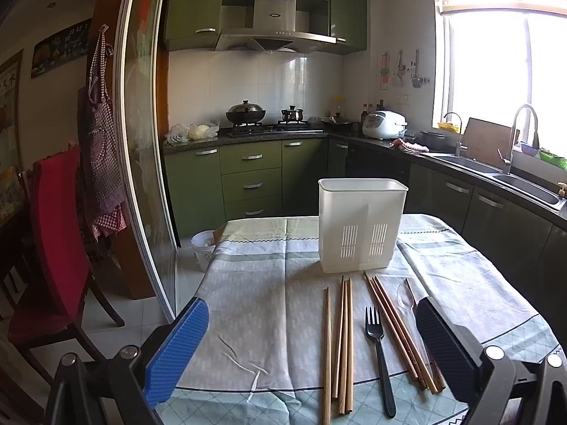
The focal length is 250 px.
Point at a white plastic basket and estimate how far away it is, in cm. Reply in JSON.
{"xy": [359, 212], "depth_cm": 38.8}
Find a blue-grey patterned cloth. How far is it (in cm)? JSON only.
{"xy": [242, 412], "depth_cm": 20.8}
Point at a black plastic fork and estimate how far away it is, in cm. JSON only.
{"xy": [373, 319], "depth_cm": 34.1}
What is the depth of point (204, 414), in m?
0.198
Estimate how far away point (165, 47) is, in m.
1.337
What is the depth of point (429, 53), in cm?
136.8
